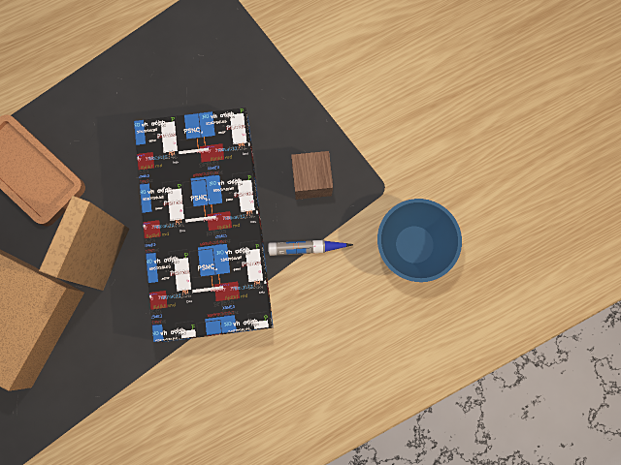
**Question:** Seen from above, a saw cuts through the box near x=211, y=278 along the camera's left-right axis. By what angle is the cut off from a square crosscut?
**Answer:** 10°

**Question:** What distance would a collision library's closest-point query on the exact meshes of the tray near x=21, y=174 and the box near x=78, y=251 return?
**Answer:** 5 cm

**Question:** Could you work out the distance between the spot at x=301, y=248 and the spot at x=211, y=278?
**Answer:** 11 cm

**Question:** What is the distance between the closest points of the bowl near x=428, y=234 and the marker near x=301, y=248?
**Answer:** 4 cm

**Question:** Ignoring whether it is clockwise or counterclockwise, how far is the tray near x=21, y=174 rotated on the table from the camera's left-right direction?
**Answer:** 42°

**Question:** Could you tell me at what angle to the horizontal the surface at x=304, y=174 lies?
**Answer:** 0°

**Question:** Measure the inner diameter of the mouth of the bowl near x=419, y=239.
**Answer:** 8 cm

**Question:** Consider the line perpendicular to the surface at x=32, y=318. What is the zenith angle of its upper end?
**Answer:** 0°

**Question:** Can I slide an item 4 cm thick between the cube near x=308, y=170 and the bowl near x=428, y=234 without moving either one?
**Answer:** yes

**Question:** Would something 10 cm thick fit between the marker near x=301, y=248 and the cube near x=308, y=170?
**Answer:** no

